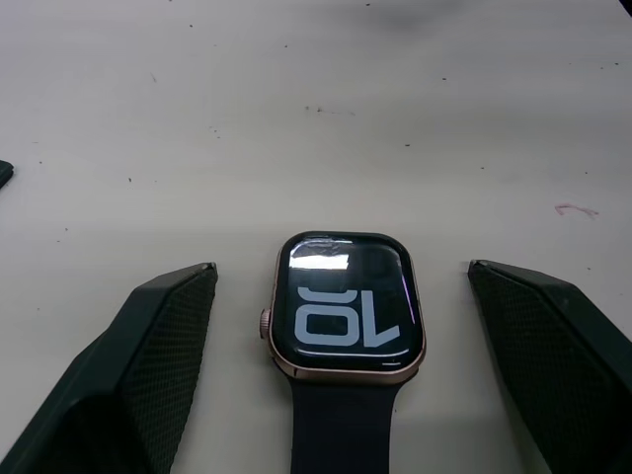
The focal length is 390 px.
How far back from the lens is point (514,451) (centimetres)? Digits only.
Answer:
8.5
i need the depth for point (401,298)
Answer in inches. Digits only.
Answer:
3.5
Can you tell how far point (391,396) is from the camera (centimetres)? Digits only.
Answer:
8.6
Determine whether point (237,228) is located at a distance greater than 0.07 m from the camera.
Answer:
yes
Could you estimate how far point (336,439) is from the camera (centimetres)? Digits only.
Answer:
8.1
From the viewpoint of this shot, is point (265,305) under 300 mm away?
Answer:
yes
